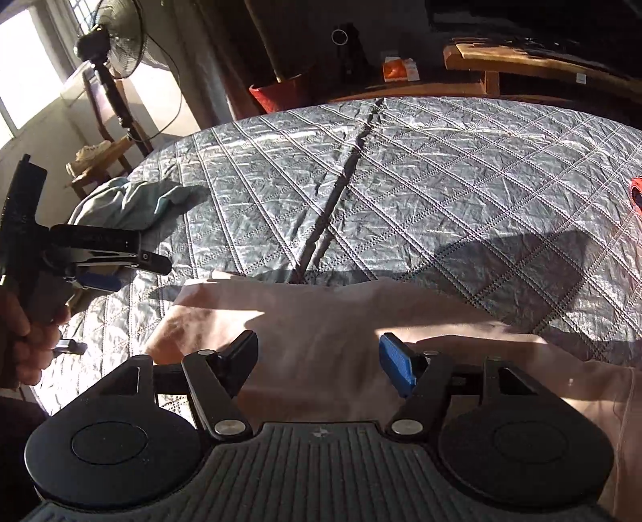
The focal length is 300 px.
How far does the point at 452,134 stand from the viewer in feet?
1.15

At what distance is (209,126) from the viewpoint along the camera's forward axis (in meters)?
1.16

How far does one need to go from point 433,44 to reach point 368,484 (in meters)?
1.21

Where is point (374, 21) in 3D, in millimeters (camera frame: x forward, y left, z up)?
(805, -202, 910)

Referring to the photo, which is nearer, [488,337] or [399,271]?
[488,337]

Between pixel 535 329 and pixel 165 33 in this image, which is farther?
pixel 165 33

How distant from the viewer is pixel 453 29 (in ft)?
2.23

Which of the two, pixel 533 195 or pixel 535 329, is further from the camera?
pixel 533 195

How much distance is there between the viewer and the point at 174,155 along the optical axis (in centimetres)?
59.4

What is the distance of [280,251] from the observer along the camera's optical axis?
0.964 ft

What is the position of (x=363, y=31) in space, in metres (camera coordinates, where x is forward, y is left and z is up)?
(0.854, -0.164, 0.889)

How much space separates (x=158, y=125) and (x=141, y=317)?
1.27 meters

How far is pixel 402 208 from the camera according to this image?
11.21 inches

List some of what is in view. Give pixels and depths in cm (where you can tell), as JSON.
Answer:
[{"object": "dark standing fan", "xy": [116, 40]}, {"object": "grey quilted bedspread", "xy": [441, 180], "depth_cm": 29.6}, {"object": "red pot", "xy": [277, 94], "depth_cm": 93.8}]

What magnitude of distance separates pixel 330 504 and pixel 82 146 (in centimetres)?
266.3

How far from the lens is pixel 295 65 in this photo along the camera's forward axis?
37.38 inches

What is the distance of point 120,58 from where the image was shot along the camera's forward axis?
751 millimetres

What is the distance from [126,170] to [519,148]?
1.90 metres
